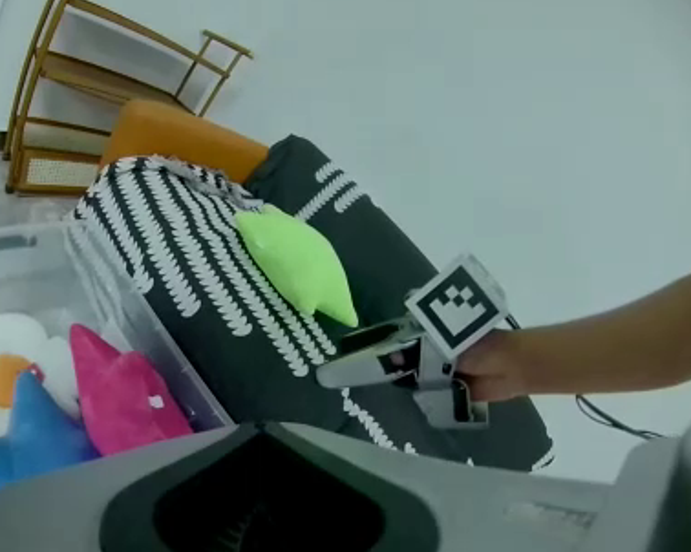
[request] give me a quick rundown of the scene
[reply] A black and white patterned sofa or bed stands against a pale wall, with a lime green star-shaped cushion on it and an orange cushion-like block at the far end. A person's arm reaches in from the right with a handheld gripper that has a black and white marker on it. At the left there's a clear plastic bin of colourful plush items, with a wooden rack behind.
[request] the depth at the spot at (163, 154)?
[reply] 0.582 m
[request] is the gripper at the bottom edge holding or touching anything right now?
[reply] No, nothing can be seen in the gripper at the bottom edge.
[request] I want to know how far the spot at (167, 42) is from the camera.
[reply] 0.653 m
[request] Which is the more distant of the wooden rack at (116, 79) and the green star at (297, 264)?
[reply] The wooden rack
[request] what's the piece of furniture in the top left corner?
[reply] A wooden rack or shelf
